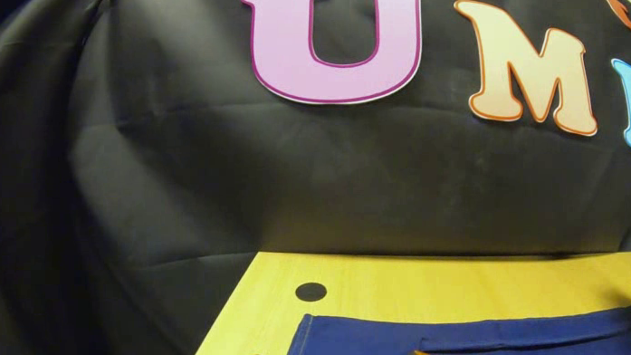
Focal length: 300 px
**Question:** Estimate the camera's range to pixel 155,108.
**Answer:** about 483mm

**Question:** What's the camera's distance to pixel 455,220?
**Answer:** about 501mm

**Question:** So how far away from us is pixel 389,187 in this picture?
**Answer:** about 495mm

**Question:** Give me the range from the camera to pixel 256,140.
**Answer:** about 495mm

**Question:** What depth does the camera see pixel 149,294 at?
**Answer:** about 615mm

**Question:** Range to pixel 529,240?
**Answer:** about 494mm

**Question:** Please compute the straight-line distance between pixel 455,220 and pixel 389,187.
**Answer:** about 154mm

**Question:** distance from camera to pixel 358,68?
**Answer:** about 430mm

